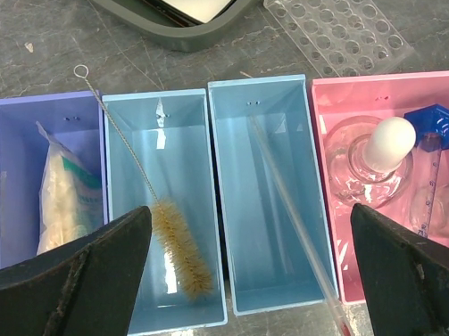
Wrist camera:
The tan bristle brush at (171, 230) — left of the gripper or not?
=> Yes.
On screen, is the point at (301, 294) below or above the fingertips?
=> Below.
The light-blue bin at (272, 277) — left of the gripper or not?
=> No.
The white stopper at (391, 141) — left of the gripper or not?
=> No.
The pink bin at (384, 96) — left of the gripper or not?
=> No.
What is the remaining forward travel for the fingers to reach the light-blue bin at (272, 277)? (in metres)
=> About 0.044 m.
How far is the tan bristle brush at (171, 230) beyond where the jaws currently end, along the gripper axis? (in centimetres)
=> About 5.8 cm.
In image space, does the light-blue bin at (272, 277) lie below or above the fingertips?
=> Below.
